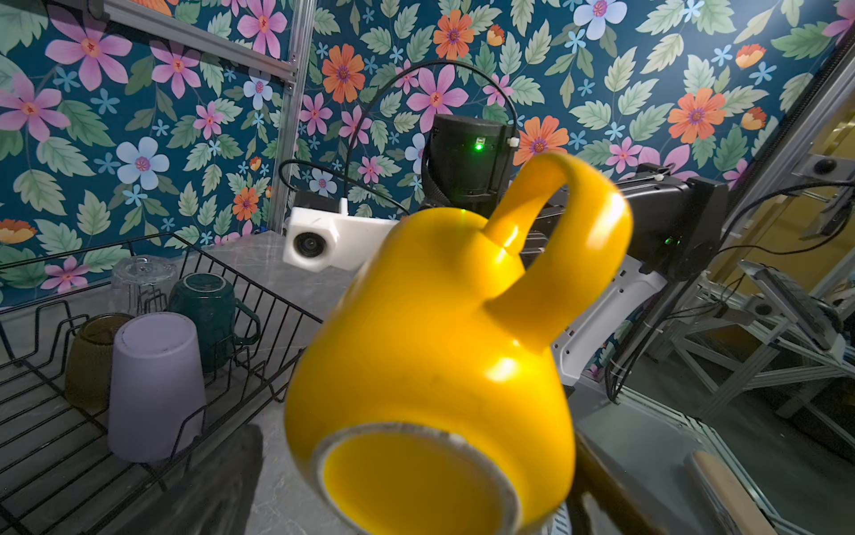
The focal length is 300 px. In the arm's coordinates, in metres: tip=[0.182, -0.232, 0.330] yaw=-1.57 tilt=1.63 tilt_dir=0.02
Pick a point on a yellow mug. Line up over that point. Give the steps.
Yellow mug: at (430, 333)
Spot straight below the gripper: (407, 443)
Gap right in the image ≈ -0.009 m, ignoring height (the point only appears right of the landing spot because of the viewpoint)
Gap up in the image ≈ -0.014 m, ignoring height (the point only appears above the landing spot because of the viewpoint)
Image right, in the arm's axes = (cos(yaw), sin(yaw)) = (cos(-1.57), sin(-1.57)) = (0.001, -1.000)
Image up, in the arm's axes = (-sin(yaw), cos(yaw)) = (1.000, 0.001)
Move = gap right · image right + gap up · image up = -0.009 · (0.001, -1.000) + (-0.014) · (1.000, 0.001) = (-0.014, 0.009) m
Goal = tip + move = (0.182, -0.232) + (-0.014, 0.009) = (0.168, -0.223) m
Length of the move = √((-0.014)² + 0.009²) = 0.017 m
Already lined up (within 0.02 m)? 0.017 < 0.02, so yes
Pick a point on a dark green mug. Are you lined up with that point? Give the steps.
Dark green mug: at (208, 310)
Spot straight below the gripper: (407, 443)
Gap right in the image ≈ -0.211 m
Gap up in the image ≈ 0.266 m
Image right, in the arm's axes = (cos(yaw), sin(yaw)) = (cos(-1.57), sin(-1.57)) = (0.001, -1.000)
Image up, in the arm's axes = (-sin(yaw), cos(yaw)) = (1.000, 0.001)
Move = gap right · image right + gap up · image up = -0.211 · (0.001, -1.000) + 0.266 · (1.000, 0.001) = (0.266, 0.211) m
Goal = tip + move = (0.182, -0.232) + (0.266, 0.211) = (0.448, -0.021) m
Length of the move = √(0.266² + 0.211²) = 0.340 m
Lined up (within 0.02 m)? 0.340 ≥ 0.02, so no
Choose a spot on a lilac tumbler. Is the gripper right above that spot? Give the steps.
Lilac tumbler: at (155, 384)
Spot straight below the gripper: (407, 443)
Gap right in the image ≈ -0.191 m
Gap up in the image ≈ 0.151 m
Image right, in the arm's axes = (cos(yaw), sin(yaw)) = (cos(-1.57), sin(-1.57)) = (0.001, -1.000)
Image up, in the arm's axes = (-sin(yaw), cos(yaw)) = (1.000, 0.001)
Move = gap right · image right + gap up · image up = -0.191 · (0.001, -1.000) + 0.151 · (1.000, 0.001) = (0.151, 0.191) m
Goal = tip + move = (0.182, -0.232) + (0.151, 0.191) = (0.333, -0.041) m
Length of the move = √(0.151² + 0.191²) = 0.243 m
Lined up (within 0.02 m)? 0.243 ≥ 0.02, so no
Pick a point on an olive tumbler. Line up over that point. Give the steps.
Olive tumbler: at (92, 361)
Spot straight below the gripper: (407, 443)
Gap right in the image ≈ -0.283 m
Gap up in the image ≈ 0.190 m
Image right, in the arm's axes = (cos(yaw), sin(yaw)) = (cos(-1.57), sin(-1.57)) = (0.001, -1.000)
Image up, in the arm's axes = (-sin(yaw), cos(yaw)) = (1.000, 0.001)
Move = gap right · image right + gap up · image up = -0.283 · (0.001, -1.000) + 0.190 · (1.000, 0.001) = (0.190, 0.283) m
Goal = tip + move = (0.182, -0.232) + (0.190, 0.283) = (0.372, 0.051) m
Length of the move = √(0.190² + 0.283²) = 0.341 m
Already lined up (within 0.02 m)? 0.341 ≥ 0.02, so no
